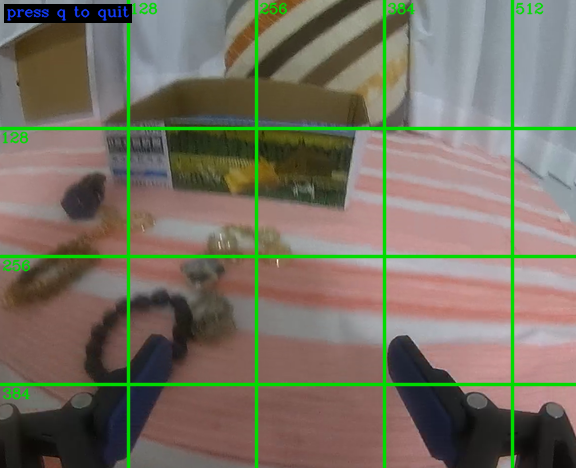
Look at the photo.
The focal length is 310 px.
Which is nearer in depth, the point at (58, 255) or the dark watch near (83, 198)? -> The point at (58, 255) is closest.
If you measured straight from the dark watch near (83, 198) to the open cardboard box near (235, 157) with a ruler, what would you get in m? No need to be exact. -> Close to 0.16 meters.
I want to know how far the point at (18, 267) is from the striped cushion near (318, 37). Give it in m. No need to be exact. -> I get 0.59 meters.
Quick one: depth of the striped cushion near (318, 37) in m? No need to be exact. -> 0.49 meters.
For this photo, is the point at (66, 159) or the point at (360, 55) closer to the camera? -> Should be the point at (66, 159).
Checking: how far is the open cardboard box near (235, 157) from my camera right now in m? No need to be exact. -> Around 0.28 meters.
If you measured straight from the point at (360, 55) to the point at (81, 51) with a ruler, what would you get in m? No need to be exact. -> Somewhere around 0.68 meters.
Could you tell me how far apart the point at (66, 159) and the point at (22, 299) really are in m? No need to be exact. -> About 0.33 meters, straight-line.
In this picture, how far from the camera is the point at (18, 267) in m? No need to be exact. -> About 0.20 meters.
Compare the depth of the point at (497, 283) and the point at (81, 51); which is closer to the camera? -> It looks like the point at (497, 283) is nearer.
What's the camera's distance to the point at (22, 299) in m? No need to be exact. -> The camera is 0.17 meters from the point at (22, 299).
